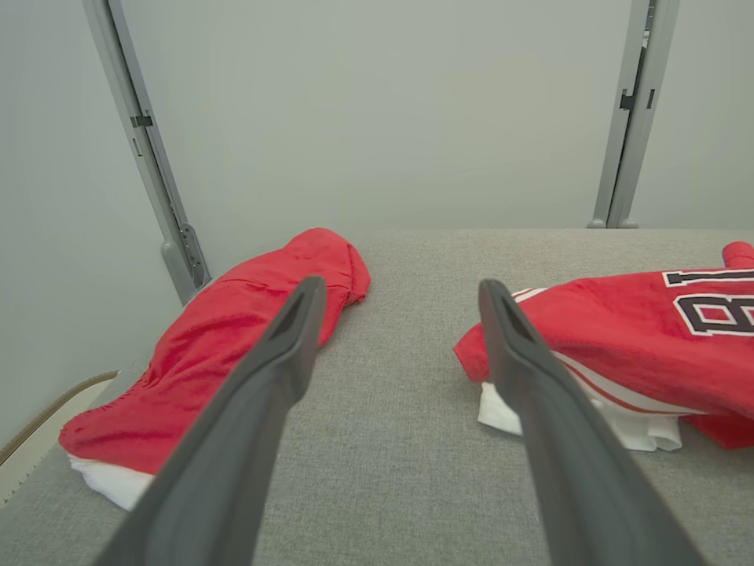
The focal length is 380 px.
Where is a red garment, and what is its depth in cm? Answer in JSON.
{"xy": [126, 433], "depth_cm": 22.8}
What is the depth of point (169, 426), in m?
0.233
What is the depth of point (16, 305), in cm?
51.7
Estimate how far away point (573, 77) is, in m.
0.707
